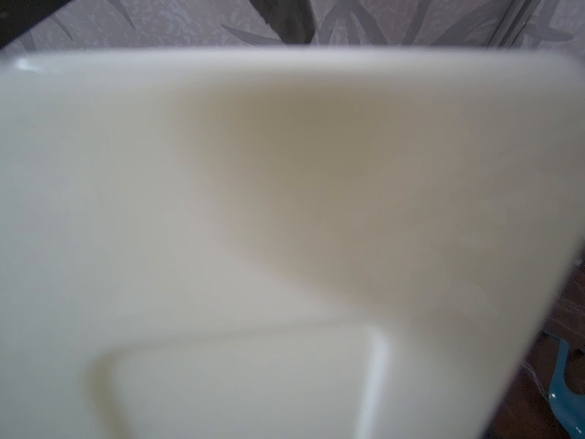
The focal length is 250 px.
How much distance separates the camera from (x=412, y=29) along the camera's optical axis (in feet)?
1.550

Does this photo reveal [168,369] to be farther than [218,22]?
No

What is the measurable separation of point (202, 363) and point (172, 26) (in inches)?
22.30

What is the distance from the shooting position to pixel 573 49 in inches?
14.82

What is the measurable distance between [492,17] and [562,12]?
3.85 inches

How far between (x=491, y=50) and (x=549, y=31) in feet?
0.298

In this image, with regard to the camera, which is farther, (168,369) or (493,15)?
(493,15)

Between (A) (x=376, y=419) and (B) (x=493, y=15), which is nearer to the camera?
(A) (x=376, y=419)

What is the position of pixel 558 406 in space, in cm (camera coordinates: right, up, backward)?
(26.9, -17.6, -25.7)

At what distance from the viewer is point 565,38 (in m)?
0.386

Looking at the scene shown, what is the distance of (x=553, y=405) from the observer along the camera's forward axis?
0.852ft

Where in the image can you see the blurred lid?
[246,228]

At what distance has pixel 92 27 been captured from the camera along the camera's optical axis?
0.448m

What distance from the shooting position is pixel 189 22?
44.4cm

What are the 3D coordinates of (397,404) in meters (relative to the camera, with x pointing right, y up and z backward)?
(0.031, -0.052, -0.074)

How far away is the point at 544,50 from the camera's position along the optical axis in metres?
0.416

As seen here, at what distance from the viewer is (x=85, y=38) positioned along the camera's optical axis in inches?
18.19

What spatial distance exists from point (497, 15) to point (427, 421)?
0.646 metres
